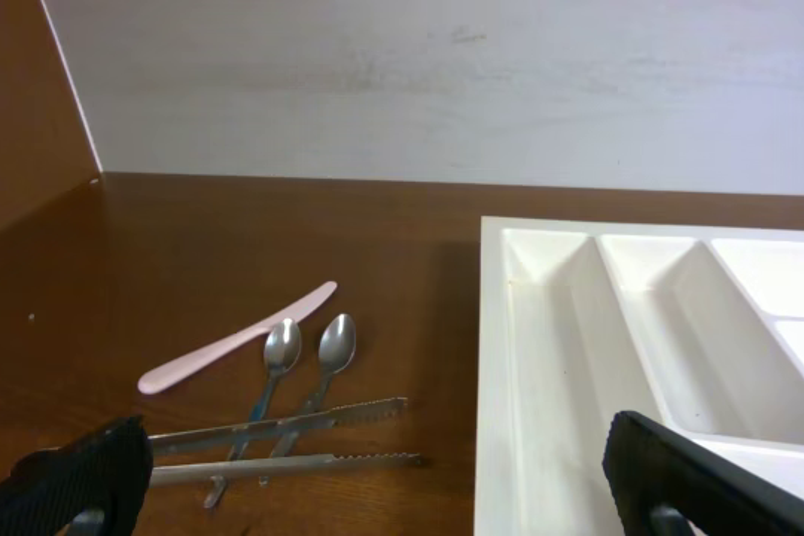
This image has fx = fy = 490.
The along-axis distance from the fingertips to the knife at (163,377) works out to 20.4 centimetres.
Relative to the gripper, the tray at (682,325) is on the right.
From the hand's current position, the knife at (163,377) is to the left.
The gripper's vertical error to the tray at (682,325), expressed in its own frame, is 13.2 centimetres down.
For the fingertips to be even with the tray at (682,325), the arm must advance 24.8 centimetres.
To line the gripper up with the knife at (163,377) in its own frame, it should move 15.6 centimetres to the left and 14.9 centimetres down.
